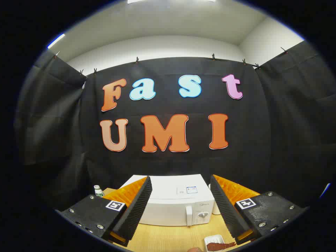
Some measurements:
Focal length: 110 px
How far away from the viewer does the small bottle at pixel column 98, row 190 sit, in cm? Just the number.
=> 46
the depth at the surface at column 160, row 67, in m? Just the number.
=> 0.88
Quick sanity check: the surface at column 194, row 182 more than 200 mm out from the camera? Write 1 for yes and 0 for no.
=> 1
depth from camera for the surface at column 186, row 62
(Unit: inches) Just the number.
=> 34
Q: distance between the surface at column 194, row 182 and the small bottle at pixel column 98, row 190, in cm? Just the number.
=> 54
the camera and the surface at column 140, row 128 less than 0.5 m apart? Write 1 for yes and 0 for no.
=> 0
